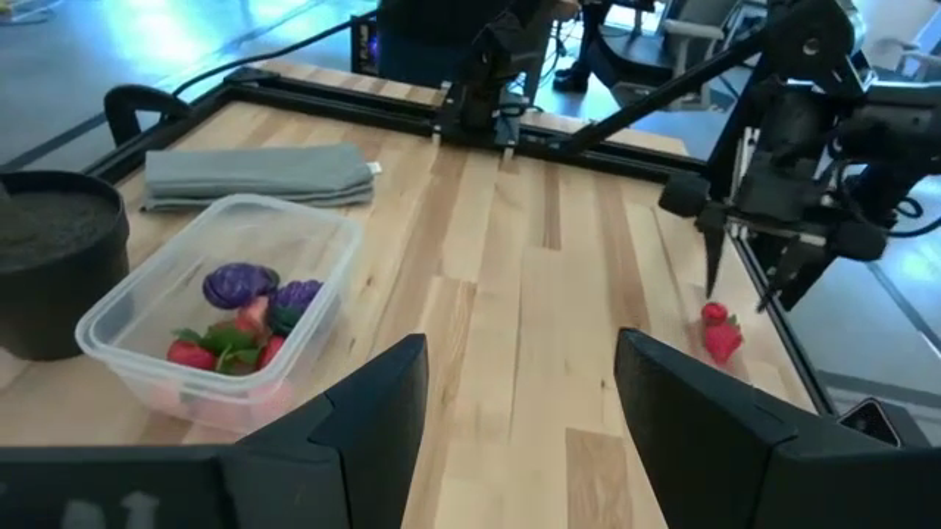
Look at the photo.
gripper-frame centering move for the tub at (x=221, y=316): left 21.1 centimeters, down 10.7 centimeters
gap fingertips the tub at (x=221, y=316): 33.7 centimeters
